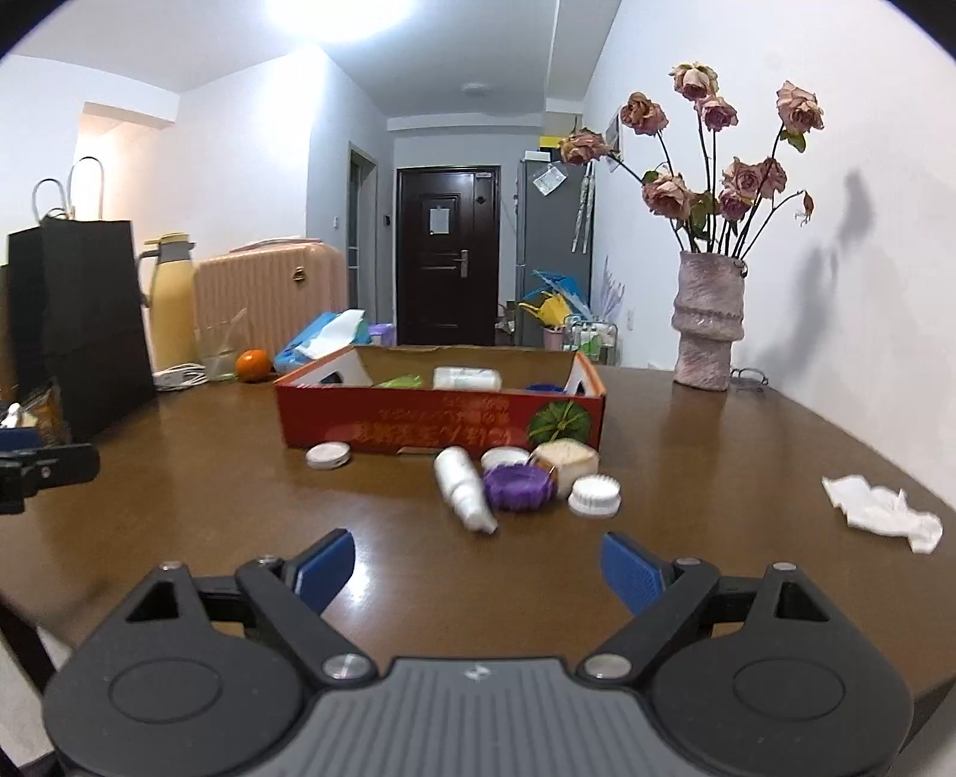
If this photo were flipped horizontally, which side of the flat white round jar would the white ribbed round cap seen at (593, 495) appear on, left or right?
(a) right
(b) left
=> b
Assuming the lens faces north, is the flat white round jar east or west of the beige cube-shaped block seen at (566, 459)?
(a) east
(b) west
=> b
